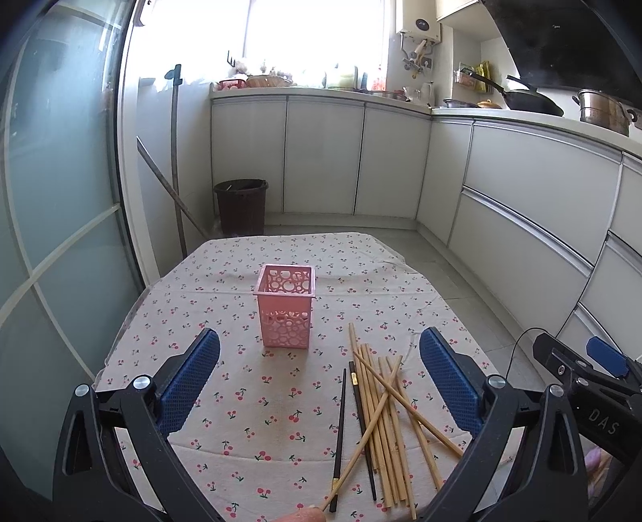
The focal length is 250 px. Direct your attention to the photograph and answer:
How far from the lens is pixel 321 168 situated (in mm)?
1249

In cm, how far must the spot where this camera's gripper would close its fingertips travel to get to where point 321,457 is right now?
19.4

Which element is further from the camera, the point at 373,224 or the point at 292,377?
the point at 373,224

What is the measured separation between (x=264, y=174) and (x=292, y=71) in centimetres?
95.1

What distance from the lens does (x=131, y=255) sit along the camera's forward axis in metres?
0.406

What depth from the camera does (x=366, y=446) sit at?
0.722ft

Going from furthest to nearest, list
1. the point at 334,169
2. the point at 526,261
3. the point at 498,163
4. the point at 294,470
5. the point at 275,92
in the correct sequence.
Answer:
the point at 334,169
the point at 275,92
the point at 498,163
the point at 526,261
the point at 294,470

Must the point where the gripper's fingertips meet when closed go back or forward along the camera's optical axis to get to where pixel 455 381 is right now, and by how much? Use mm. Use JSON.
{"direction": "back", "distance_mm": 56}

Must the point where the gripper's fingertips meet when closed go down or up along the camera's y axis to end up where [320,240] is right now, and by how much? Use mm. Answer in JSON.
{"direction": "up", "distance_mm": 93}

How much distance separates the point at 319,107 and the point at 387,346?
1169 millimetres

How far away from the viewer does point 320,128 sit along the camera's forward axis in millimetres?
1140

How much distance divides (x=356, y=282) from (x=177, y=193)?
0.602 metres

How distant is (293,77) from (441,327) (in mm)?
1838

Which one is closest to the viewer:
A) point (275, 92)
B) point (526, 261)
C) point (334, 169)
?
point (526, 261)

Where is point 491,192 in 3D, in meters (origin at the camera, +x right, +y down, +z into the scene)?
(0.674, -0.273, 0.780)

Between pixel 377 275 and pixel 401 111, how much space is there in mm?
1077

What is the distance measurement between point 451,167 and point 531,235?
0.583m

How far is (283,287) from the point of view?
37.5 cm

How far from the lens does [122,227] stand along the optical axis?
37.1cm

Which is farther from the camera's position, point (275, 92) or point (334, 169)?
point (334, 169)

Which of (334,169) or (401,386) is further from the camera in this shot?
(334,169)

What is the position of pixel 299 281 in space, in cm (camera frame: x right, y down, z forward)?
(-3.2, 2.8, 37.0)

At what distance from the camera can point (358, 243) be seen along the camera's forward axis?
25.87 inches

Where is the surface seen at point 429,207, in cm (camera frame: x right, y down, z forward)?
(61.3, -31.0, 128.1)

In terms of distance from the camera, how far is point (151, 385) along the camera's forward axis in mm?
60

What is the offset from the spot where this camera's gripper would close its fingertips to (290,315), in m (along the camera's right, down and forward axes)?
(-0.040, 0.034, 0.186)

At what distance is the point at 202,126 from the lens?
95.7cm
